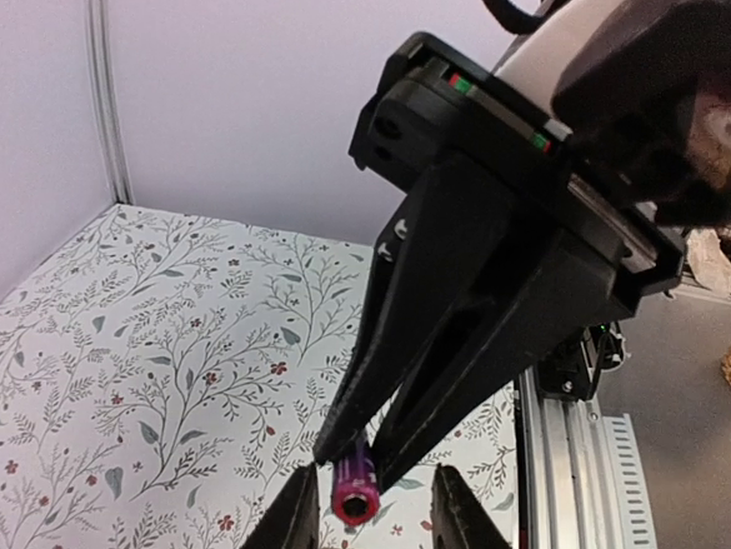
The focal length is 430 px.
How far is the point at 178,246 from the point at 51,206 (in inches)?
9.85

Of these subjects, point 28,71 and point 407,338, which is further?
point 28,71

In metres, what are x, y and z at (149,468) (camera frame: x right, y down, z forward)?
(-0.199, 0.178, 0.331)

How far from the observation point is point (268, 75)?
58.5 cm

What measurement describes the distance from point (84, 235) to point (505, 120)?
2.413 feet

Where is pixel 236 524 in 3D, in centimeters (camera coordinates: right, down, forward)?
(-10.8, 20.8, 30.3)

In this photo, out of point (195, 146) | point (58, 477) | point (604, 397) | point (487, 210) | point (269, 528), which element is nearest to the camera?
point (269, 528)

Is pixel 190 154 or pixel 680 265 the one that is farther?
pixel 190 154

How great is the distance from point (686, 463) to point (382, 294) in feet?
1.51

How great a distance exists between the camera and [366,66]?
0.55 m

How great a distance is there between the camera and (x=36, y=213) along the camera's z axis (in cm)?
54.4

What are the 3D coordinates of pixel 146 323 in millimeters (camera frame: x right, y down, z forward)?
(-269, 61, 478)

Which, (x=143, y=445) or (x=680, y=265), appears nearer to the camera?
(x=680, y=265)

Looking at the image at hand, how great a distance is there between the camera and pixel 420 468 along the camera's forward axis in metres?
0.36

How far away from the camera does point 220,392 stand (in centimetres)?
41.2

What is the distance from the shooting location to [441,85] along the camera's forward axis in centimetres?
9.1

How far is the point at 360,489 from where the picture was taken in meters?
0.08

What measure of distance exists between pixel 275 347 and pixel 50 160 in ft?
1.64

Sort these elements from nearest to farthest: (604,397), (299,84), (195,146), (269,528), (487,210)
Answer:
(269,528), (487,210), (604,397), (299,84), (195,146)

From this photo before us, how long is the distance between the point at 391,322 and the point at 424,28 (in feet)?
1.78

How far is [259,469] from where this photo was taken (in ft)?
1.14

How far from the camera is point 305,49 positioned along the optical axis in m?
0.55

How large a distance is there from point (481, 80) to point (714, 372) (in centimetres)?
62.4
